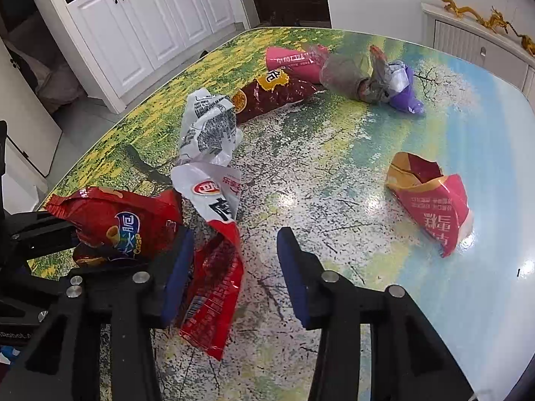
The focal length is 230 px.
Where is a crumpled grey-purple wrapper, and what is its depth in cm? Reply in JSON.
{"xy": [375, 77], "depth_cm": 16.2}
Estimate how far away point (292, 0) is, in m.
1.663
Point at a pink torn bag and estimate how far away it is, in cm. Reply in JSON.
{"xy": [431, 202], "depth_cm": 9.3}
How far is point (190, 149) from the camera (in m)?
0.167
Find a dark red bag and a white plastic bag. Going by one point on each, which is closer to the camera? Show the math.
Dark red bag: pixel (273, 96), depth ≈ 20.0 cm
White plastic bag: pixel (208, 130), depth ≈ 16.6 cm
Depths: 16.6 < 20.0
Closer: white plastic bag
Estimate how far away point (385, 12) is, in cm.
87.0
